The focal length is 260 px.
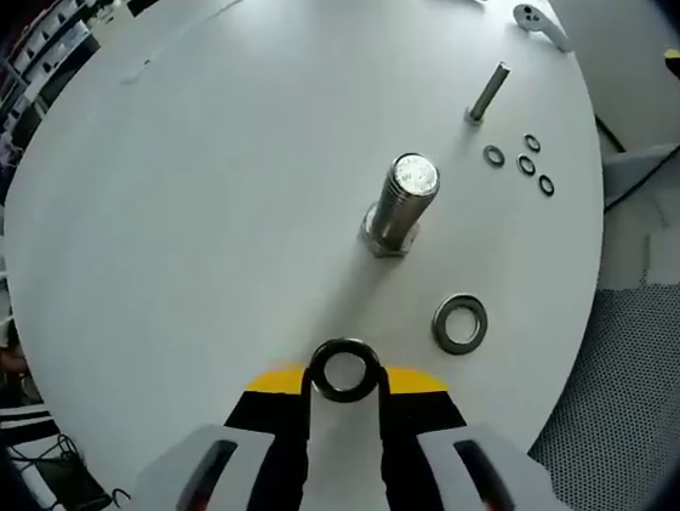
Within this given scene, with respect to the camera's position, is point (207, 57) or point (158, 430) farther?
point (207, 57)

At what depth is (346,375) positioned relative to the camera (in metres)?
0.13

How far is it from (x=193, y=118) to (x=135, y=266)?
133mm

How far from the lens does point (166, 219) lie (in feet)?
0.51

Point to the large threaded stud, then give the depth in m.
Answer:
(400, 206), 0.094 m

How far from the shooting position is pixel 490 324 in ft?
0.44

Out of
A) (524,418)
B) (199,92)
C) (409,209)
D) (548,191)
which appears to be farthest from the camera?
(199,92)

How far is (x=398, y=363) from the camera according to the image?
133mm

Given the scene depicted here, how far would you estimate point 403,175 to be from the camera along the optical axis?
0.08 meters

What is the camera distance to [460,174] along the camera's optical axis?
0.514 feet

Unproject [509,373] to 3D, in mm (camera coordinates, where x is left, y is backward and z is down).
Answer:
(-110, -128, 77)

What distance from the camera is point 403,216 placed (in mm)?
102

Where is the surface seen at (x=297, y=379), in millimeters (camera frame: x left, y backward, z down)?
(17, -91, 48)

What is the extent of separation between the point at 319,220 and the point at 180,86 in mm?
224

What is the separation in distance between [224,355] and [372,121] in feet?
0.60

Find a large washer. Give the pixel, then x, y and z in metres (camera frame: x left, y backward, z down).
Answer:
(344, 369), at (-0.003, -0.133, 0.063)

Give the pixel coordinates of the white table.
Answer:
[178,202]

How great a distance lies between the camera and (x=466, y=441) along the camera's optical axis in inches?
1.99

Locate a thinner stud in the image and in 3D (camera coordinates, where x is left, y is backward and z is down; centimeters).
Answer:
[489, 92], at (-10.6, -13.4, -11.6)

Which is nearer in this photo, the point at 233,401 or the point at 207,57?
the point at 233,401

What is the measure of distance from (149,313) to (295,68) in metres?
0.23
